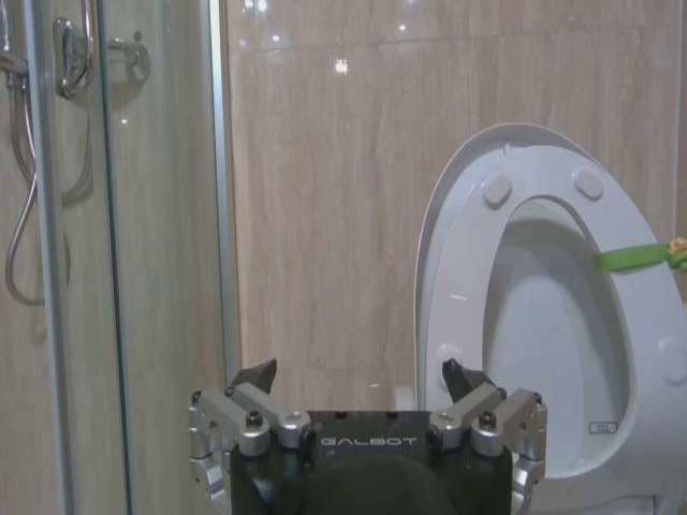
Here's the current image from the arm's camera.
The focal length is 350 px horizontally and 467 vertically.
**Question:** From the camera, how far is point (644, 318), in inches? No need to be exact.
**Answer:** 19in.

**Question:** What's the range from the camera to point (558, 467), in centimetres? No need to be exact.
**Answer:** 53cm.

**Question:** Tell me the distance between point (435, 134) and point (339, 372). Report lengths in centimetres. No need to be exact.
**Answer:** 50cm.

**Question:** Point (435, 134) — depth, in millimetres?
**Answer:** 839mm.

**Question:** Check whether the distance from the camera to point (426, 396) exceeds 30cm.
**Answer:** Yep.

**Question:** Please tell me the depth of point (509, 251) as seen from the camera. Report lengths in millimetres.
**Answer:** 587mm.

